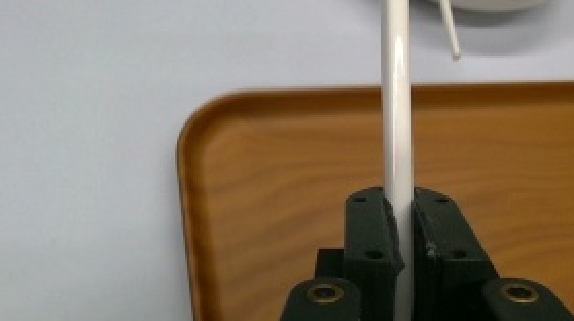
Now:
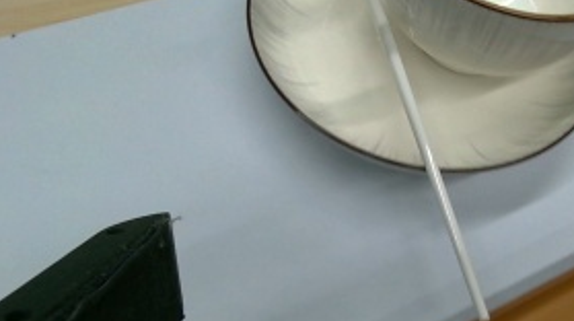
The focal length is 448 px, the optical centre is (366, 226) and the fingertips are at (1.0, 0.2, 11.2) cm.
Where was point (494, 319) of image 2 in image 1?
[473, 93]
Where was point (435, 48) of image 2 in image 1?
out of view
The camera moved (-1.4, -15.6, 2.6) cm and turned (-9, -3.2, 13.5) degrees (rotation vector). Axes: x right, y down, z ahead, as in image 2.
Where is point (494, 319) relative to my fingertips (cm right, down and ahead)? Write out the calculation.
Same point in image 1: (473, 93)
Lens distortion: small
Without the rotation = (473, 93) rotated by (9, 3.2, -13.5) degrees = (462, -17)
Shift in y = -17 - 319 = -336 px
Pixels from centre = -17 - 226 = -243 px
Depth = (focal length × move down - pixels from centre × move ahead) / shift = (448 × (-15.6) - (-243) × 2.6) / (-336) = (-6988.8 - (-631.8)) / (-336) = -6357 / (-336) = 18.9 cm
Right of the camera = (x - centre x) × depth / focal length = (494 - 366) × 18.9 / 448 = 5.4 cm
Down from the camera = (y - centre y) × depth / focal length = (319 - 226) × 18.9 / 448 = 3.9 cm
Offset = (right, down, depth) - fingertips = (5.4, 3.9, 18.9) - (1.0, 0.2, 11.2) = (4.4, 3.7, 7.7) cm
If I closed now, would that point be between the fingertips? no
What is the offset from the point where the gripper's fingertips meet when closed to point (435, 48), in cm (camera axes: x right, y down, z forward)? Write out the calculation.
Same point in image 1: out of view, so can't triangulate
Depth by eye ≈ 20.1 cm
Right of the camera = (x - centre x) × depth / focal length = (435 - 366) × 20.1 / 448 = 3.1 cm
Down from the camera = (y - centre y) × depth / focal length = (48 - 226) × 20.1 / 448 = -8.0 cm
Offset = (right, down, depth) - fingertips = (3.1, -8.0, 20.1) - (1.0, 0.2, 11.2) = (2.1, -8.2, 8.9) cm
If I closed now, would that point be between the fingertips? no
